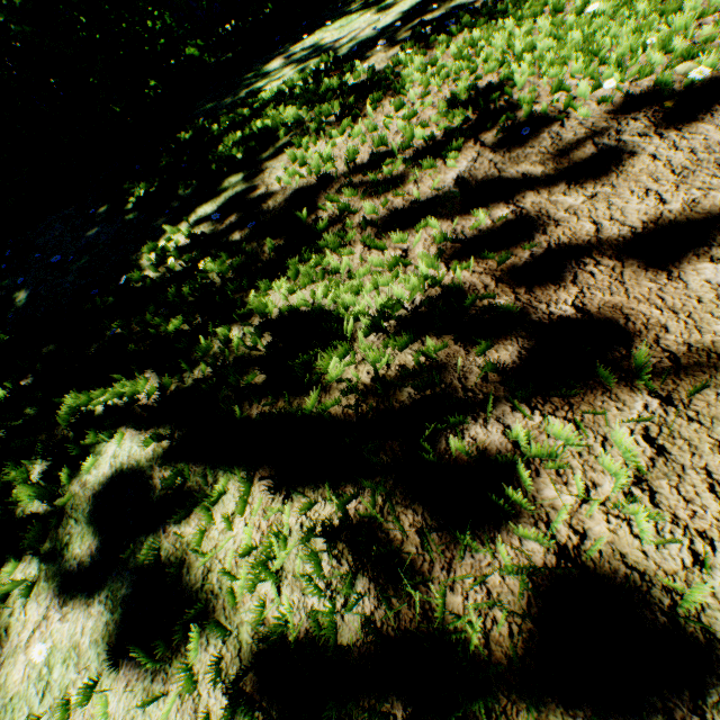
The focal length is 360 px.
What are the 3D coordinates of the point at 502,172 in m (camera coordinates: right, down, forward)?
(0.89, -1.17, 2.25)

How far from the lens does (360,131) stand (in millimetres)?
3039

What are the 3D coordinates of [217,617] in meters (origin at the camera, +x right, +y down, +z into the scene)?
(-0.52, 0.94, 1.31)

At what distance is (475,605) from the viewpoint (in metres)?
1.07

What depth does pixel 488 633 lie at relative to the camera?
1067 millimetres

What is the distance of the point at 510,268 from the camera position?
1.83 meters

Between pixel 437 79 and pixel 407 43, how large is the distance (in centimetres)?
97

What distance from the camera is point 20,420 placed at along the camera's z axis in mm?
2424

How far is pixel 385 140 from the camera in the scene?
9.30ft

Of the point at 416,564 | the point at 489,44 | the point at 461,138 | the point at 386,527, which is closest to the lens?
the point at 416,564

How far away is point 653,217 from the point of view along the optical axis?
5.58ft

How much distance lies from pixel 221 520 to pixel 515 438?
1.23 metres

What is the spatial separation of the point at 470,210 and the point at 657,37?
168cm

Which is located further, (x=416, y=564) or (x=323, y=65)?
(x=323, y=65)

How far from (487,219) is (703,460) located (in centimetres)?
151

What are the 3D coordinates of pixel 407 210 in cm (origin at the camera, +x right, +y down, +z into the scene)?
(31, -97, 235)

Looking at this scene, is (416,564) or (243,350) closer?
(416,564)

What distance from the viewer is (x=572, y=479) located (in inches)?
48.1

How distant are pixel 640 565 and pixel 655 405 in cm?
54

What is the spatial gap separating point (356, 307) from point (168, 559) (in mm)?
1384

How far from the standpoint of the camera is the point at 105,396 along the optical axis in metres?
2.24

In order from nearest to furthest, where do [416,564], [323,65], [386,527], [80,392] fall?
[416,564] → [386,527] → [80,392] → [323,65]

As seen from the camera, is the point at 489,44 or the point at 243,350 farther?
the point at 489,44
